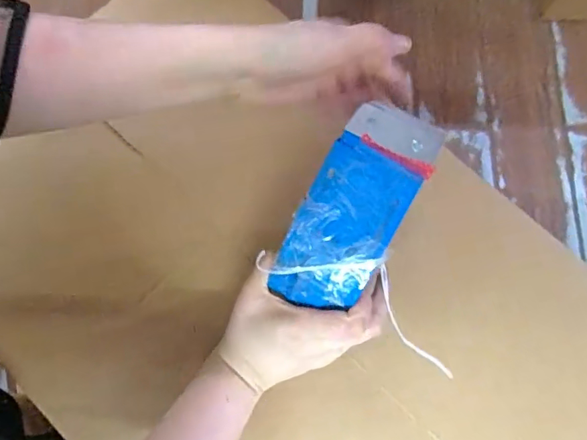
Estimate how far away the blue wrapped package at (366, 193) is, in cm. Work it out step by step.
Edge pixels: (408, 112), (298, 305)
Real size ~ 15.5 cm
Apparent size = sqrt((408 - 298)**2 + (305 - 112)**2) = 222 px
Focal length ~ 480 px
Depth = focal length * real size / apparent size = 480 * 15.5 / 222 = 33.5 cm
